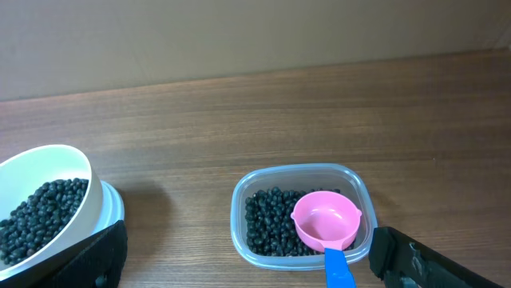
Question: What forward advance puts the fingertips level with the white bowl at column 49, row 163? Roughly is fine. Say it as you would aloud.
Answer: twenty-five centimetres

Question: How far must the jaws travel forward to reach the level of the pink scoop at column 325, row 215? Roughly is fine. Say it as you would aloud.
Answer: nineteen centimetres

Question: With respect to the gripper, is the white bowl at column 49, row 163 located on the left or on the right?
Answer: left

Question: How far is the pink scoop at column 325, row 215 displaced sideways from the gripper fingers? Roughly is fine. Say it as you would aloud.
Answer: right nine centimetres

